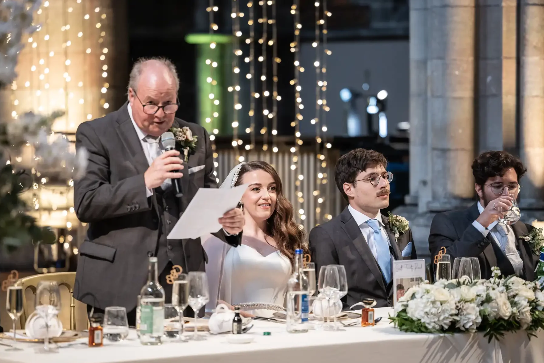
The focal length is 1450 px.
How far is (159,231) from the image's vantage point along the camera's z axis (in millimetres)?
5597

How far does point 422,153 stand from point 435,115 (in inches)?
23.2

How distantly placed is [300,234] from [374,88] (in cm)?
1153

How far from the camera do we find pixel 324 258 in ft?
21.3

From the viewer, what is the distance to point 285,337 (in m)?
4.93

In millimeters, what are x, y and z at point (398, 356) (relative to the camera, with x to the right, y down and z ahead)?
(430, 597, 4950)

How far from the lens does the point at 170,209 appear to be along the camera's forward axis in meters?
5.64

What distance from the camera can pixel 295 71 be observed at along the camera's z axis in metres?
18.8

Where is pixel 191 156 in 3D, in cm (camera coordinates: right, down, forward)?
(-32, -10, 580)

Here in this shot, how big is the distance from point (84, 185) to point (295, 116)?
14.1 m

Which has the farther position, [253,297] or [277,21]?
[277,21]

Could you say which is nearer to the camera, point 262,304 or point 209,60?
point 262,304

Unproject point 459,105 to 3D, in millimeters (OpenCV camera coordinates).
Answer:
(1388, -560, 10725)

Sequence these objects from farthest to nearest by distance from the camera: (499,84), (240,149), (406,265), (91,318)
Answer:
(240,149), (499,84), (406,265), (91,318)

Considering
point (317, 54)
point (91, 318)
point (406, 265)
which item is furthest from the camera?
point (317, 54)

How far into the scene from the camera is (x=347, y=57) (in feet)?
60.7

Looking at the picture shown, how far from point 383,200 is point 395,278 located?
3.63 feet

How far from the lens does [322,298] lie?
5187 mm

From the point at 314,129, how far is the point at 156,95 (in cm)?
1323

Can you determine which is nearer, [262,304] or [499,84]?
[262,304]

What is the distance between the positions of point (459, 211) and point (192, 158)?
6.57 ft

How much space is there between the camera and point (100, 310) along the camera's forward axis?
18.4ft

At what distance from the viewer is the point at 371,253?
6.50m
